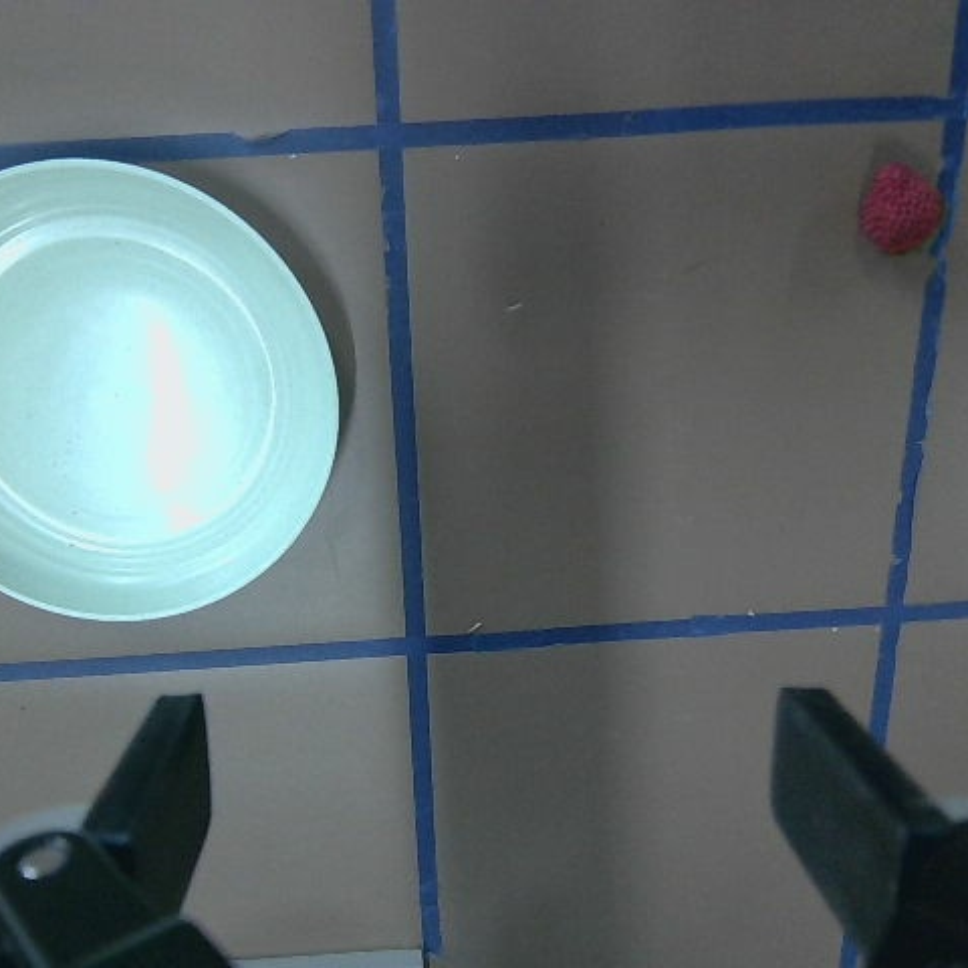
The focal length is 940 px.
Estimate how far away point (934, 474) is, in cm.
45.1
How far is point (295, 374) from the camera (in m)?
0.411
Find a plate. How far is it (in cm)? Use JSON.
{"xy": [97, 368], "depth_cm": 41.5}
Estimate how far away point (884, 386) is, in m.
0.436
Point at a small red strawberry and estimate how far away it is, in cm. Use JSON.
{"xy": [900, 216], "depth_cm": 38.5}
